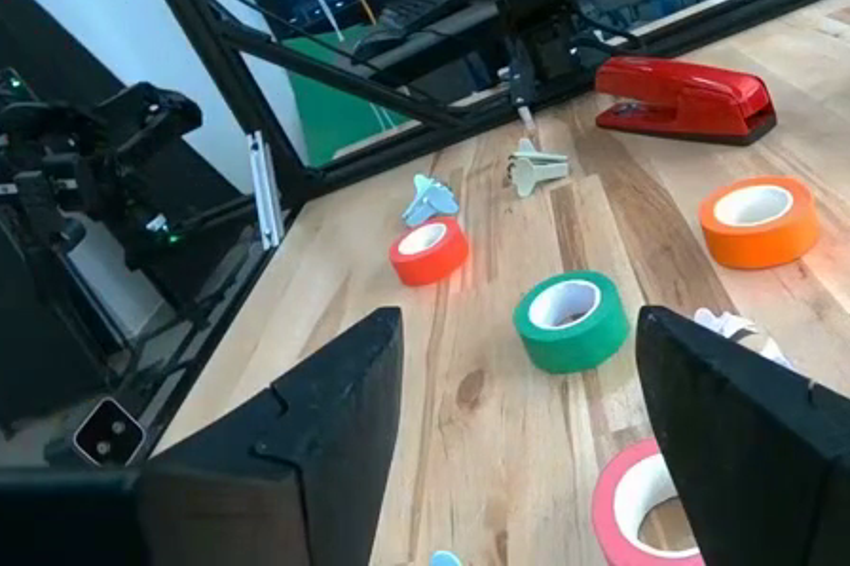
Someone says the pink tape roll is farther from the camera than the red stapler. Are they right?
no
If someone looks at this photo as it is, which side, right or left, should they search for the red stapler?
right
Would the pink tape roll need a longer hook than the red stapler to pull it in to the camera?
no
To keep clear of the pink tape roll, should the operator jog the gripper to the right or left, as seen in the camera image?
left
